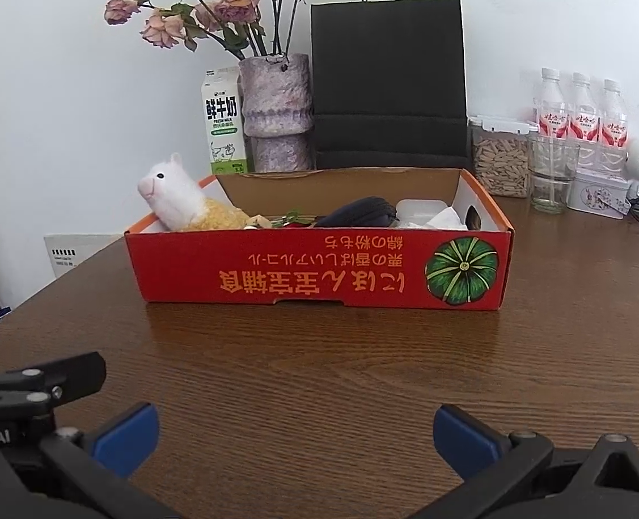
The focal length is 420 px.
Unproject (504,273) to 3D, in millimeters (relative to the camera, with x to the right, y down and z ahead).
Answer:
(148, 8, 316)

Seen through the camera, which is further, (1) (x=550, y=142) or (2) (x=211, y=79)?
(2) (x=211, y=79)

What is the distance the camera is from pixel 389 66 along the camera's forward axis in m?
0.629

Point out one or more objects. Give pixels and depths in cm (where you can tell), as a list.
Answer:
- glass (552, 176)
- white plush alpaca (178, 198): 38.3 cm
- dark pouch (362, 212)
- red cardboard box (314, 272): 33.9 cm

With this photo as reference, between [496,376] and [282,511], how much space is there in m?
0.166

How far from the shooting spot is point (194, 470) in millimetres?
202

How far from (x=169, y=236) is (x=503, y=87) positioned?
0.639 metres

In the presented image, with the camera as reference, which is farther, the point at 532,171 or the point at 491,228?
the point at 532,171

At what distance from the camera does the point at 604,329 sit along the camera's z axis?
0.970 ft

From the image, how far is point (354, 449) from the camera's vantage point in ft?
0.701

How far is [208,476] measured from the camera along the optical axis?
198mm

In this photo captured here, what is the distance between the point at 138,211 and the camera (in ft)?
3.408

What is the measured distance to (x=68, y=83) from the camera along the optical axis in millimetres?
939

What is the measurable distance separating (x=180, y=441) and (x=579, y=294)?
0.367m

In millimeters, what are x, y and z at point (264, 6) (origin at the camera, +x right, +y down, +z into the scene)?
(-92, -462, 662)

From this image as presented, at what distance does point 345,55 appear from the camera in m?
0.645

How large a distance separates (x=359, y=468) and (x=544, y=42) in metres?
0.758

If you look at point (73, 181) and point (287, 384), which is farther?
point (73, 181)
